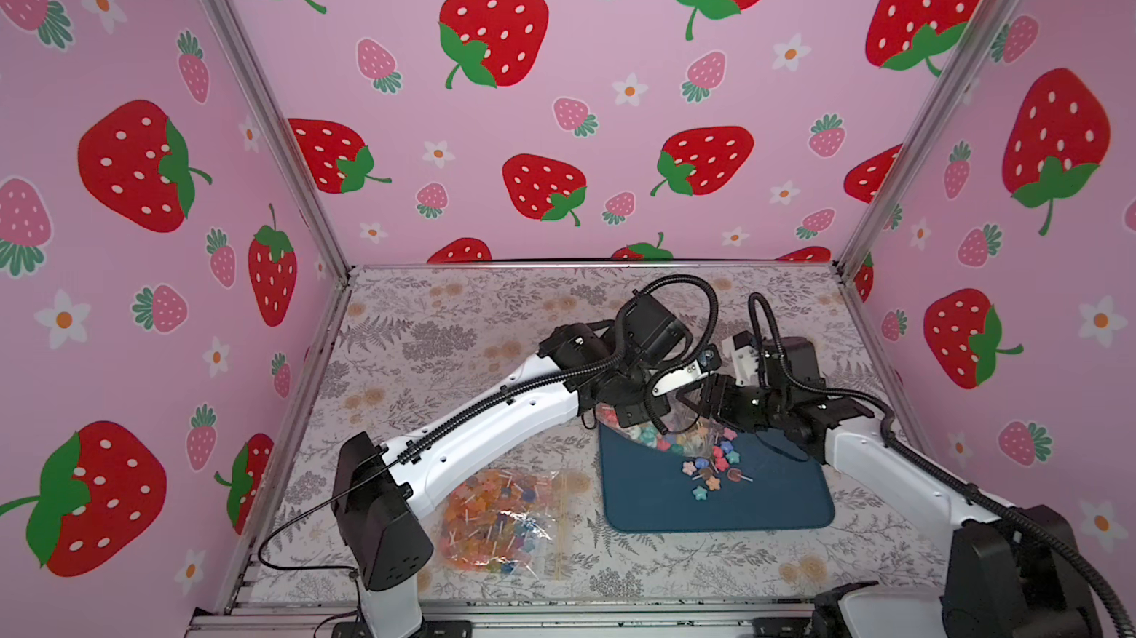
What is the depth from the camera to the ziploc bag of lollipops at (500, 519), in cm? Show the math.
Opposite edges: (491, 569), (508, 469)
Real size ~ 15.4 cm
Apparent size = sqrt((508 - 491)**2 + (569 - 469)**2) = 101 px
Focal length ~ 530 px
Depth = focal length * real size / apparent size = 530 * 15.4 / 101 = 80.8 cm
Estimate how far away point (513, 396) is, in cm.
49.4
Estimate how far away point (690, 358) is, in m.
0.646
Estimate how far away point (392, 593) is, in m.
0.553
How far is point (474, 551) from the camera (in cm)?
83.3
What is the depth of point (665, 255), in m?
1.286
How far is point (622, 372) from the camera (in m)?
0.538
